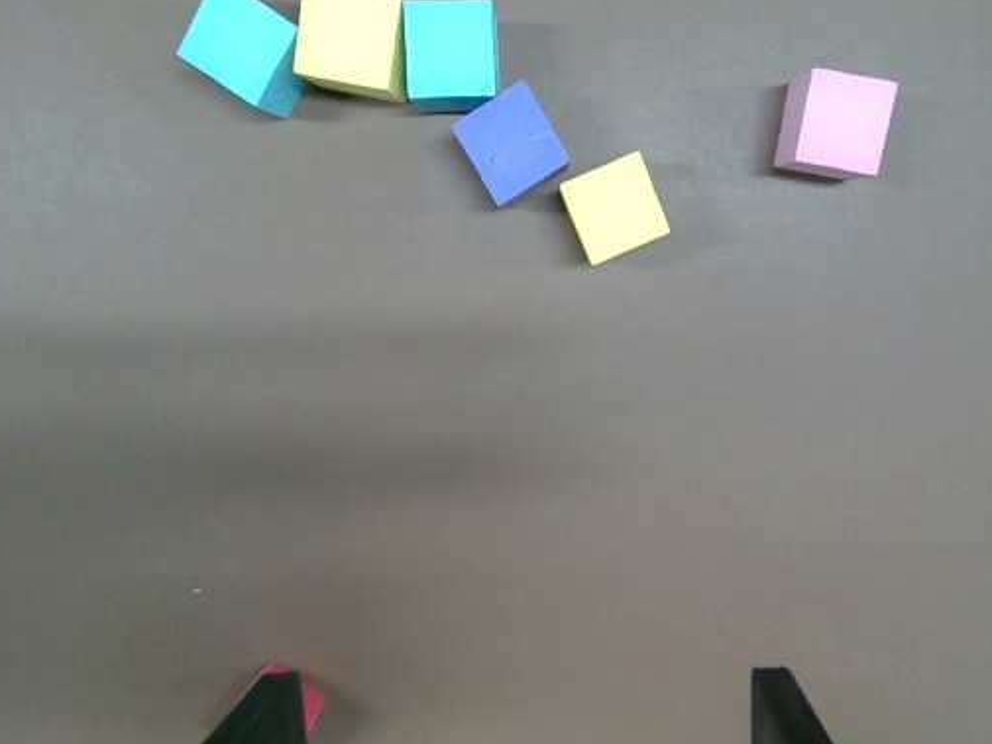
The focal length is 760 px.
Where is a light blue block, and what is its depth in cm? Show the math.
Location: (450, 32)
Edge pixels: (405, 54), (497, 54)
Apparent size = 497 - 405 = 92 px
Real size ≈ 6.2 cm
Distance from the camera = focal length · real size / apparent size = 760 · 6.2 / 92 = 51.2 cm
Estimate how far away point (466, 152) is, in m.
0.522
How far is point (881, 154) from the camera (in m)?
0.519
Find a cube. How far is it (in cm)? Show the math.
Location: (236, 42)
Edge pixels: (224, 87), (274, 12)
Apparent size = √((274 - 224)² + (87 - 12)²) = 90 px
Real size ≈ 6.0 cm
Distance from the camera = focal length · real size / apparent size = 760 · 6.0 / 90 = 50.7 cm
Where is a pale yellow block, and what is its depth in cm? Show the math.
Location: (611, 199)
Edge pixels: (598, 167), (633, 248)
Apparent size = √((633 - 598)² + (248 - 167)²) = 88 px
Real size ≈ 6.1 cm
Distance from the camera = focal length · real size / apparent size = 760 · 6.1 / 88 = 52.7 cm
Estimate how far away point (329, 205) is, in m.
0.581
